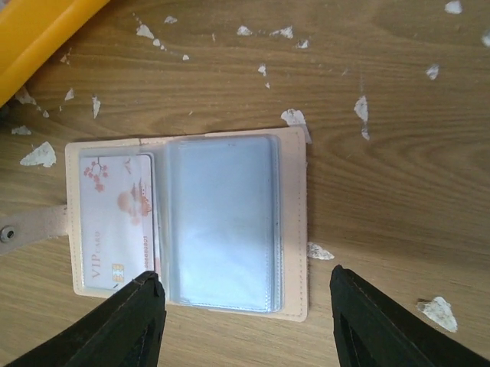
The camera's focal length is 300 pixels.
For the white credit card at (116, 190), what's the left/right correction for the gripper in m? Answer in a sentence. I need to move sideways to line up with the white credit card at (116, 190), and the move is 0.082 meters to the left.
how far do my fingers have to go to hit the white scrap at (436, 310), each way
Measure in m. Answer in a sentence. Along the gripper's own axes, the white scrap at (436, 310) is offset from the fingertips by 0.094 meters to the right, 0.050 meters down and 0.033 meters forward.
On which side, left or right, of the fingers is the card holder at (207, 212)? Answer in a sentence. To reach the card holder at (207, 212), the hand has to go left.
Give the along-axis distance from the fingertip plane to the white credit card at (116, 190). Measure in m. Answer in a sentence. Measured along the approach axis, the fingertips are short of the white credit card at (116, 190) by 0.096 meters.
